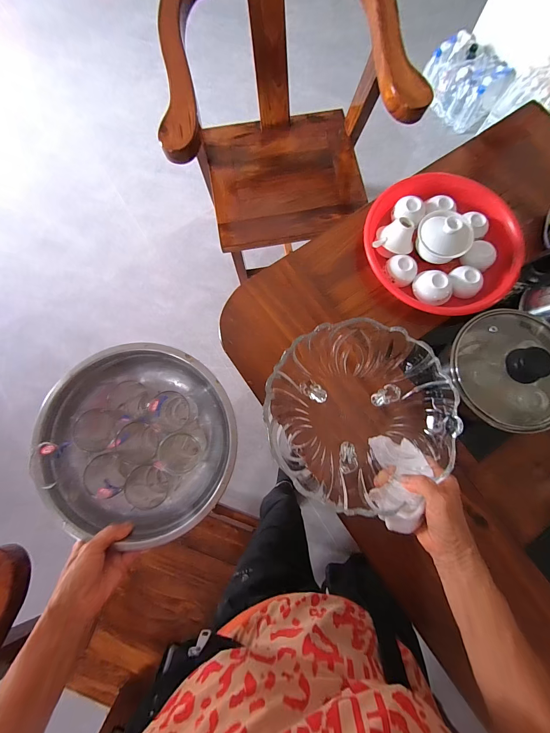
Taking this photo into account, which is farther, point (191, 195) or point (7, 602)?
point (191, 195)

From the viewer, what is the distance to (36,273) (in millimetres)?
1319

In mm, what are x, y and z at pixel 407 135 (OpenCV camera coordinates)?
(668, -1164, 1531)

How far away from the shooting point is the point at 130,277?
131.6 cm

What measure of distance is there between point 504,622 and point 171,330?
1.258m

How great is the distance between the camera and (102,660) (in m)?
0.692

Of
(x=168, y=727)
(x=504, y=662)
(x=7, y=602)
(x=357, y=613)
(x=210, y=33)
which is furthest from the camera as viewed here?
(x=210, y=33)

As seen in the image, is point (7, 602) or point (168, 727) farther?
point (7, 602)

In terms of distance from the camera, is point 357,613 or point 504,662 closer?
point 504,662

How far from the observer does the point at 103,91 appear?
164.5 cm

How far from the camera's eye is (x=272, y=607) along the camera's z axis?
388mm

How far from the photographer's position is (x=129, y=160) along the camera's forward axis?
1.485m

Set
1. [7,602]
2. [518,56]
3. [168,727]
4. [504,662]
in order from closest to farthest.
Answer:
[168,727]
[504,662]
[7,602]
[518,56]

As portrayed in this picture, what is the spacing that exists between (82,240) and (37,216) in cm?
29.0

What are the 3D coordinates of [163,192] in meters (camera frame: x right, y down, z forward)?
(-0.525, -0.821, 1.432)

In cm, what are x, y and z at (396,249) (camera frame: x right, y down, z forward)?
(20.0, -19.2, 49.9)

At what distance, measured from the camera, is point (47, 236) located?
139.1 cm

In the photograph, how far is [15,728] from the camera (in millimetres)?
271

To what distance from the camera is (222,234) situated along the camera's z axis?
911 mm

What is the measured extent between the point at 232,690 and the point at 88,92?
2445mm

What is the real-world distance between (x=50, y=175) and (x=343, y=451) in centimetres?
194.1

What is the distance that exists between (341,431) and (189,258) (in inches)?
45.10

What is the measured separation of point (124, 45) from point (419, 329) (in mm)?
2401
